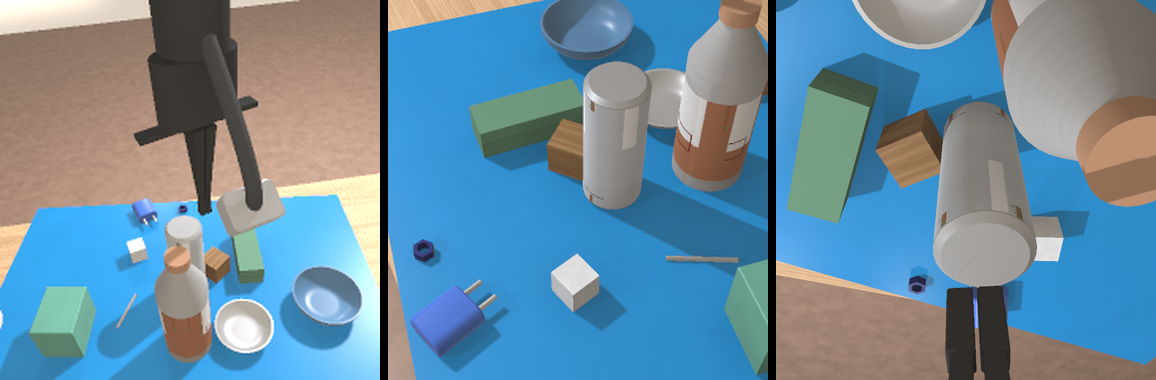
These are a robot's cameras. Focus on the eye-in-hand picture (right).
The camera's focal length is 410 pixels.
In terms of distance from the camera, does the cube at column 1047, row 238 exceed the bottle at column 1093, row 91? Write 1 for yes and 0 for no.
1
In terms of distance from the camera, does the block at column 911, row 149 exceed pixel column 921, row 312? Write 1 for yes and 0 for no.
0
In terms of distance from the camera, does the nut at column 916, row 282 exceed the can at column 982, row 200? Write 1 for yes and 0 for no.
1
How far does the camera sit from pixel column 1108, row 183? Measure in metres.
Roughly 0.12 metres.
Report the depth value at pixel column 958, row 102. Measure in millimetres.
Approximately 303 millimetres.
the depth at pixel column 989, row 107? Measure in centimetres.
Around 29 centimetres.
